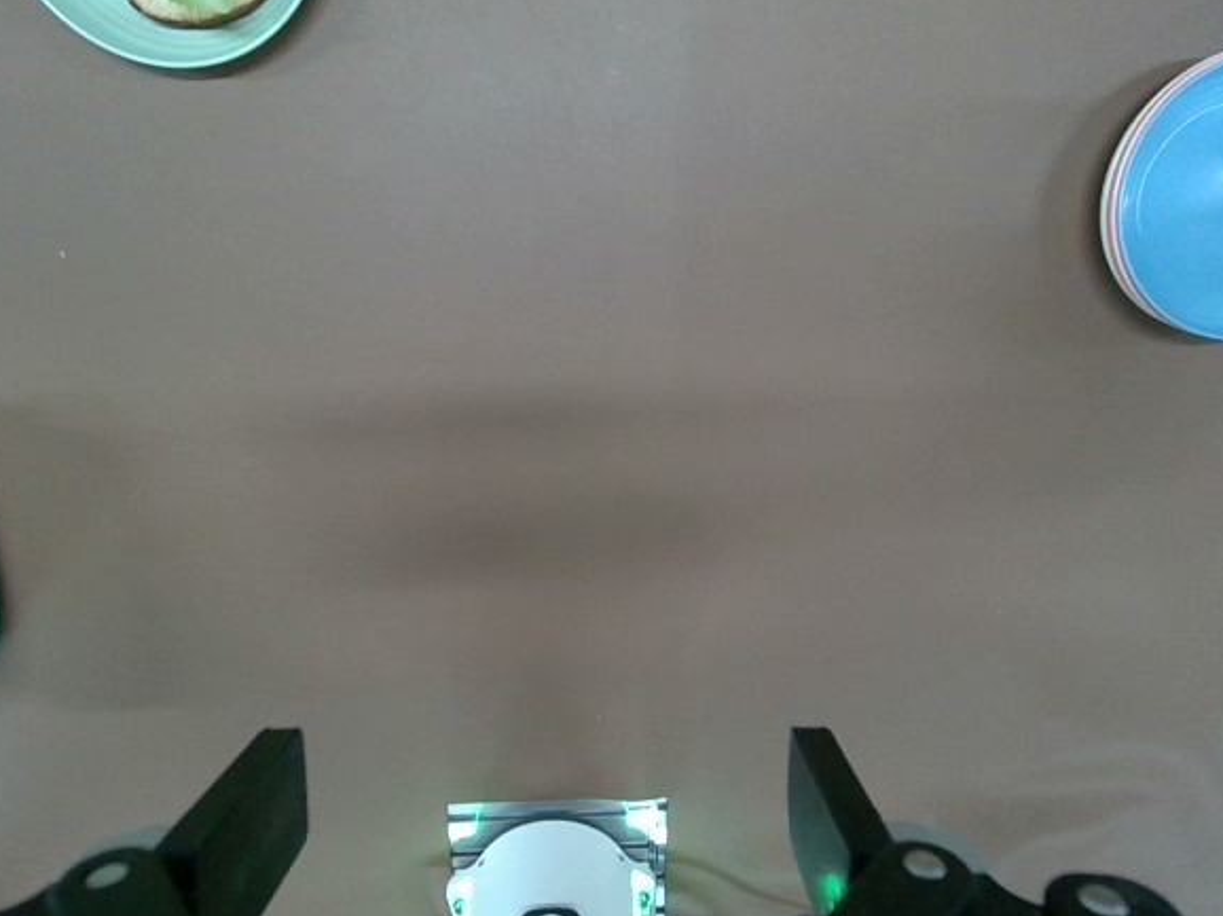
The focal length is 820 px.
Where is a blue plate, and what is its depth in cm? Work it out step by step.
Location: (1194, 185)
Edge pixels: (1194, 77), (1194, 333)
Span in pixels = 333 - 77 = 256 px
Real span ≈ 18.0 cm
Depth = focal length × real span / span in pixels = 820 × 18.0 / 256 = 57.7 cm
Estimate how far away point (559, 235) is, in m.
0.587
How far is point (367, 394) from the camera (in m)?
0.610
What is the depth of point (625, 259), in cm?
59.4
